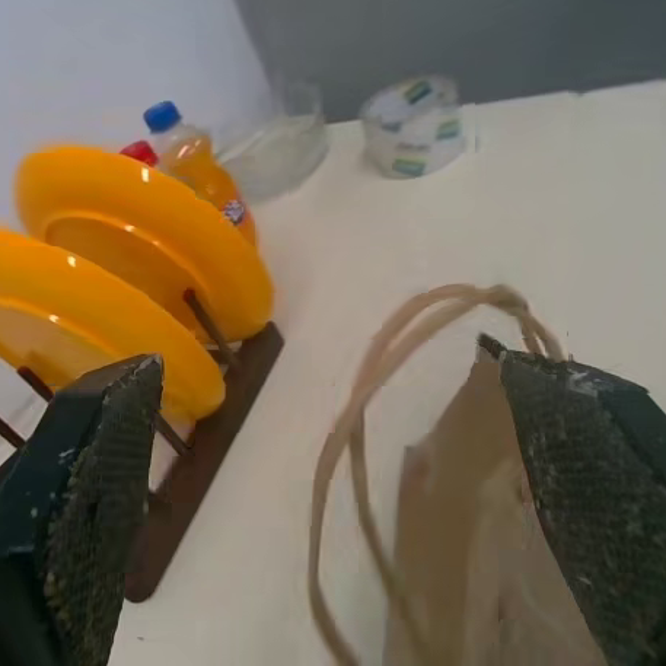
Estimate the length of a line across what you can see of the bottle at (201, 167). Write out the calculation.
True span ~ 12.2 cm
Endpoints: (144, 115), (247, 208)
Span in pixels = sqrt((247 - 144)**2 + (208 - 115)**2) = 139 px
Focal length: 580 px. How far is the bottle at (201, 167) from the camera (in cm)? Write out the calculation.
Depth = focal length * true span / span in pixels = 580 * 12.2 / 139 = 50.9 cm
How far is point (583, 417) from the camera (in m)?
0.077
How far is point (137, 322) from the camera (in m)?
0.281
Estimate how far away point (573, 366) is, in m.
0.085
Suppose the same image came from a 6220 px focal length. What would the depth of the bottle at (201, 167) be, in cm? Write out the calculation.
Depth = focal length * true span / span in pixels = 6220 * 12.2 / 139 = 545.9 cm
